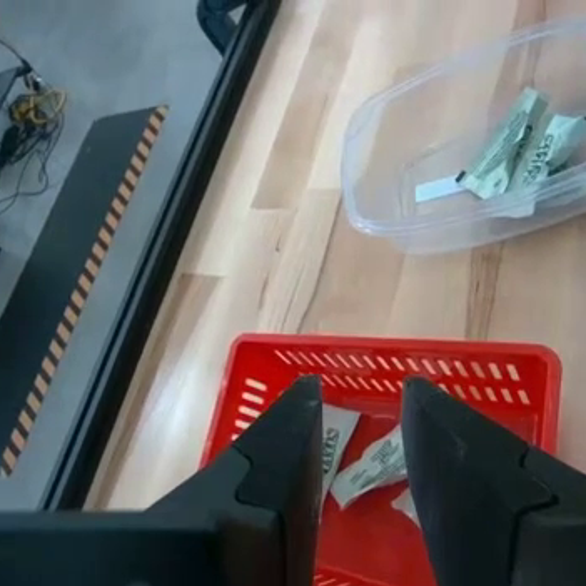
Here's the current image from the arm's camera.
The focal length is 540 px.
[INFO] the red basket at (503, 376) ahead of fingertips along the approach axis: 3.9 inches
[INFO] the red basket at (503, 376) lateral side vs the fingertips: Right
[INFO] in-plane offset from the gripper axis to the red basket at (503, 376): 2.6 inches to the right; 1.8 inches down
